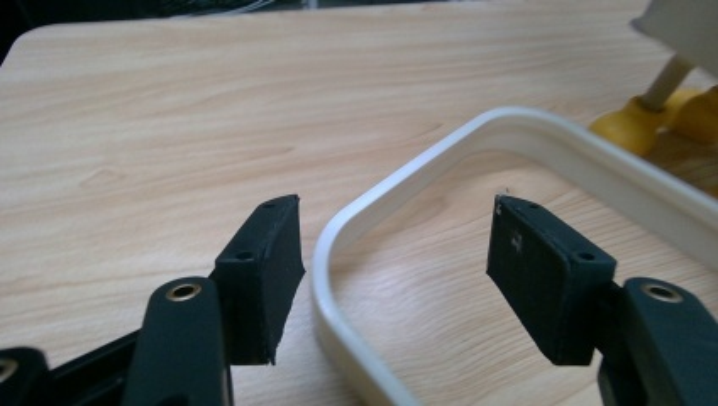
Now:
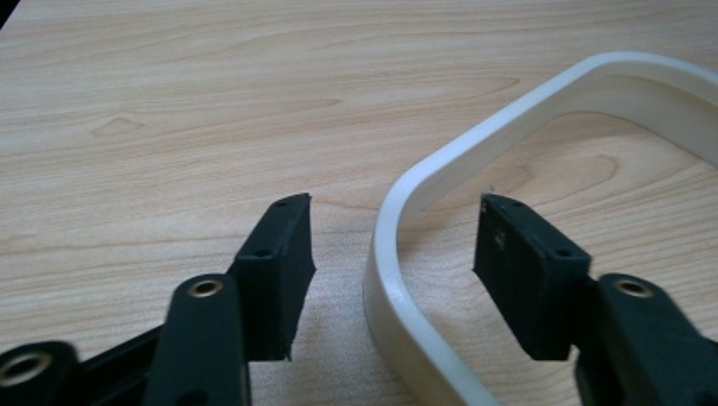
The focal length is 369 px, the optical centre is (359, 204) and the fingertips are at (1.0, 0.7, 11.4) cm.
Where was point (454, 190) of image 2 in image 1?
[386, 219]
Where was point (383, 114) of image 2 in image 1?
[328, 158]
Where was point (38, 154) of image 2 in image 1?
[34, 205]
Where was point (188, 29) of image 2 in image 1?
[161, 86]
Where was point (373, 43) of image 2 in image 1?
[321, 94]
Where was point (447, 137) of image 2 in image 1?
[381, 176]
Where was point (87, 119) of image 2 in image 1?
[74, 172]
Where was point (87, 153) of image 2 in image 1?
[77, 202]
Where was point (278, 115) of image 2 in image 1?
[241, 163]
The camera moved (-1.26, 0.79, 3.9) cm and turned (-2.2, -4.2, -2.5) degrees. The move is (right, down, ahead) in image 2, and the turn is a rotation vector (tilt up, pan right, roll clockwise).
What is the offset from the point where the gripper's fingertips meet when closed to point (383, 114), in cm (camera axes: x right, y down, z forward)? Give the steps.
In image 1: (328, 158)
Lens distortion: small
With the camera's turn undone = (328, 158) rotated by (2.2, 4.2, 2.5) degrees = (357, 143)
Disparity in y = 143 − 114 = 29 px
Pixels from centre = 143 − 204 = -61 px
Depth = (focal length × move down − pixels from centre × move ahead) / disparity = (369 × 0.79 − (-61) × 3.9) / 29 = (291.51 − (-237.9)) / 29 = 529.41 / 29 = 18.3 cm
Right of the camera = (x − centre x) × depth / focal length = (383 − 359) × 18.3 / 369 = 1.2 cm
Down from the camera = (y − centre y) × depth / focal length = (114 − 204) × 18.3 / 369 = -4.5 cm
From the fingertips = (right, down, depth) − fingertips = (1.2, -4.5, 18.3) − (1.0, 0.7, 11.4) = (0.2, -5.2, 6.9) cm
Would closing now pinch that exact spot? no
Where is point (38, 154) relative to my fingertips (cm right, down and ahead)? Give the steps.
In image 1: (34, 205)
Lens distortion: small
With the camera's turn undone = (34, 205) rotated by (2.2, 4.2, 2.5) degrees = (79, 178)
Disparity in x = 79 − 38 = 41 px
Pixels from centre = 79 − 359 = -280 px
Depth = (focal length × move right − pixels from centre × move ahead) / disparity = (369 × (-1.26) − (-280) × 3.9) / 41 = (-464.94 − (-1092)) / 41 = 627.06 / 41 = 15.3 cm
Right of the camera ≈ -13.5 cm
Down from the camera ≈ -2.1 cm
From the fingertips = (right, down, depth) − fingertips = (-13.5, -2.1, 15.3) − (1.0, 0.7, 11.4) = (-14.5, -2.8, 3.9) cm
Would closing now pinch that exact spot? no
